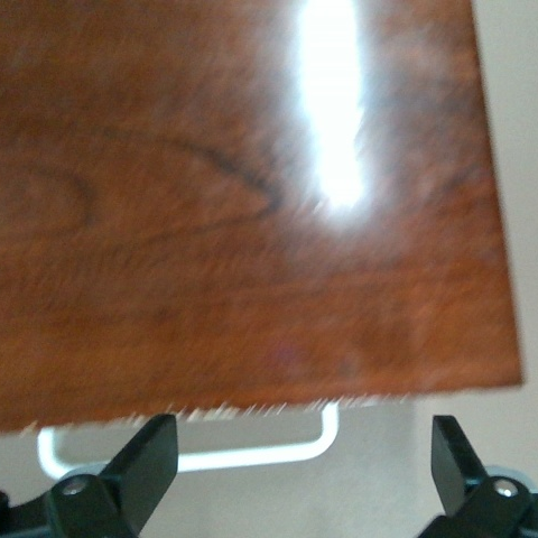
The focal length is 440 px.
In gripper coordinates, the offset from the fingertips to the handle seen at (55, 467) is 0.15 m to the left, 0.06 m down and 0.08 m forward.
